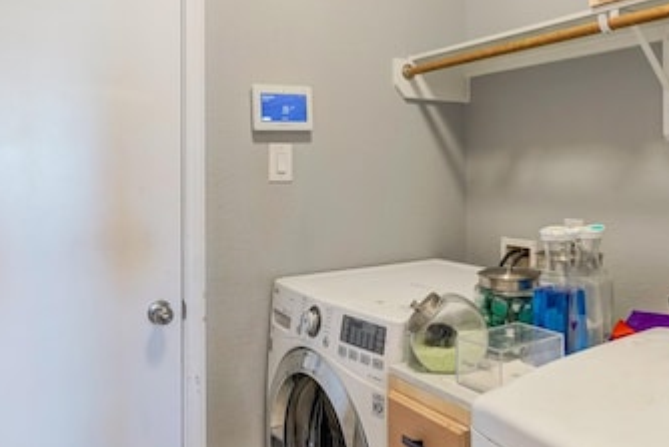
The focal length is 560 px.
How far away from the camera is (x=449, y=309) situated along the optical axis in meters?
1.25

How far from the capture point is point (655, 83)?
5.00 feet

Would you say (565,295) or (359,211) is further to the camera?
(359,211)

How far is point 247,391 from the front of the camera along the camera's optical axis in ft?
5.95

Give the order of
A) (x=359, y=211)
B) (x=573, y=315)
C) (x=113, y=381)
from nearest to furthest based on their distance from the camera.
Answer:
(x=573, y=315), (x=113, y=381), (x=359, y=211)

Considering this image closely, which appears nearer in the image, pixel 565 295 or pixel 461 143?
pixel 565 295

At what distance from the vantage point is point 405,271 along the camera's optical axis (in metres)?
1.91

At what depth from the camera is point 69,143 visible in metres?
1.47

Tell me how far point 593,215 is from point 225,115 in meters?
1.19

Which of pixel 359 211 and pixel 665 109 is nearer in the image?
pixel 665 109

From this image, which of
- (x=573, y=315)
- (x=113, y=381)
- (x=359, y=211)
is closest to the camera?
(x=573, y=315)

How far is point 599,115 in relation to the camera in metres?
1.69

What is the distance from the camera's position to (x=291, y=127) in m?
1.79

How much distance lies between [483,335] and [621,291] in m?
0.75

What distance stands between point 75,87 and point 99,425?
3.00ft

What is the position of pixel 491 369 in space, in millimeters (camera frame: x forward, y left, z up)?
(1155, -319, -290)

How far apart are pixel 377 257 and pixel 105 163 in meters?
0.97

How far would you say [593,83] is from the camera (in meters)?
1.69

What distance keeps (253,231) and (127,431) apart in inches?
25.7

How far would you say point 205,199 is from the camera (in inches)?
65.8

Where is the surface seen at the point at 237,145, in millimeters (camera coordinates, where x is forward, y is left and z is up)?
(1722, 301, 248)

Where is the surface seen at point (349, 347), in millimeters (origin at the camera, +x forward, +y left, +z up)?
(1424, -39, -302)

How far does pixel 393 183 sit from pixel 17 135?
120cm
